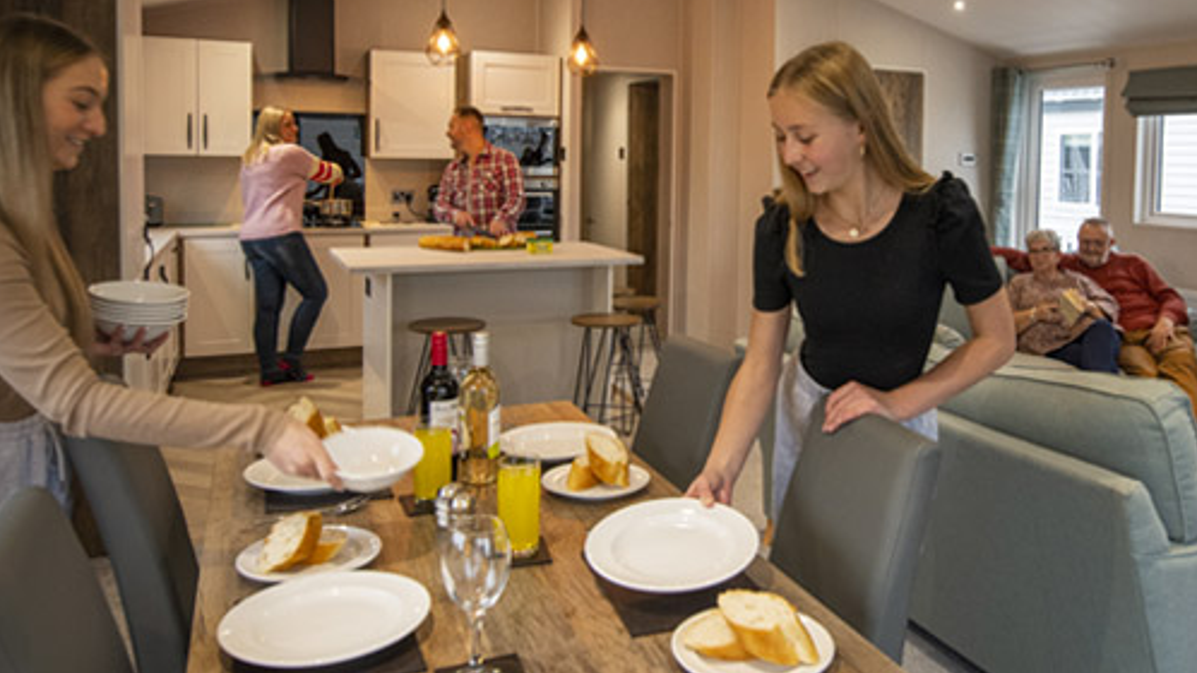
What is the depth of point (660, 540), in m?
1.605
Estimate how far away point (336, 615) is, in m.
1.372
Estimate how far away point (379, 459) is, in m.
2.048
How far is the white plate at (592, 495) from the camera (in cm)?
193.9
